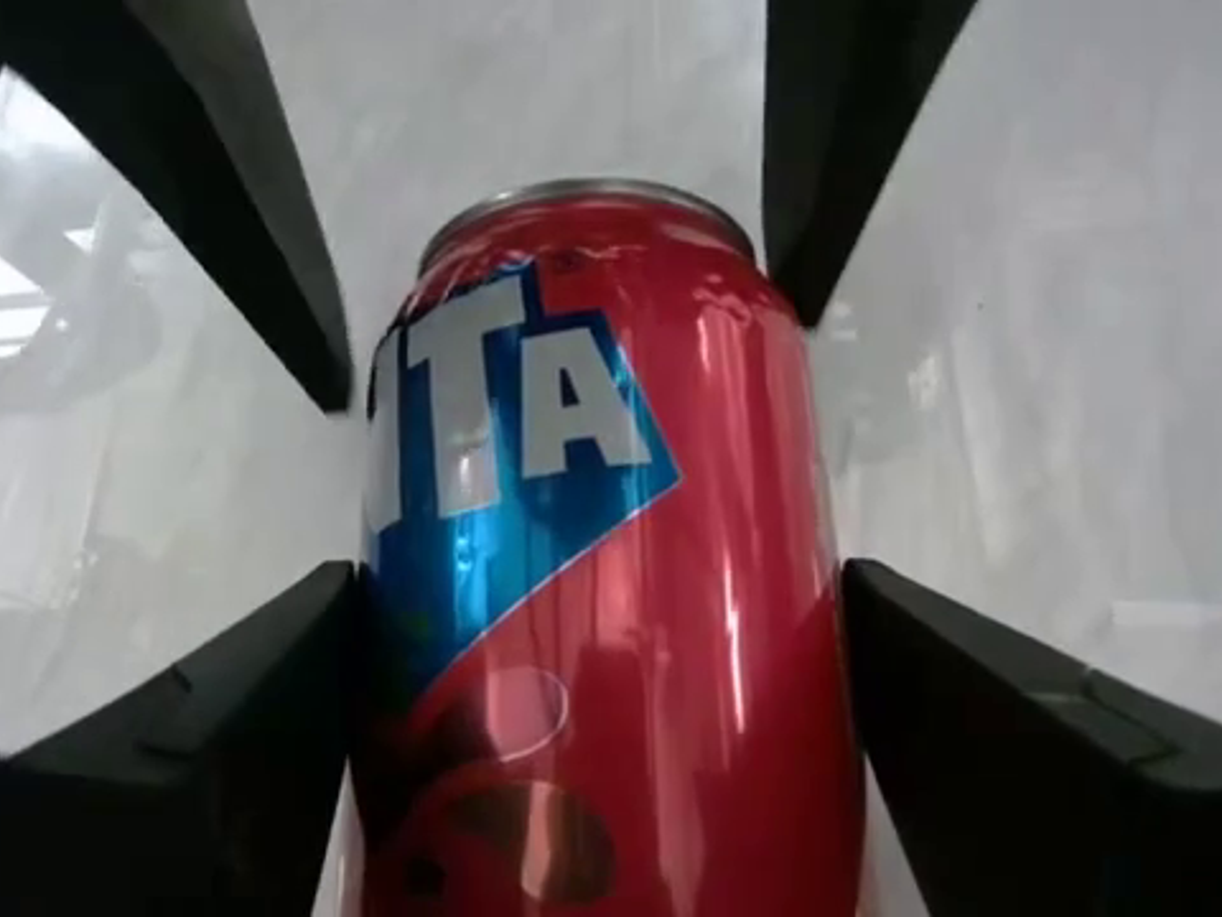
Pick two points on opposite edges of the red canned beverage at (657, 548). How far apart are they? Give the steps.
Real size ≈ 5.2 cm
Endpoints: (367, 548), (831, 548)
Size in the image = 831 - 367 = 464 px
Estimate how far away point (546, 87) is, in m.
0.175
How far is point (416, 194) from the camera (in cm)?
17.2
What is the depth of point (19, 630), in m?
0.156
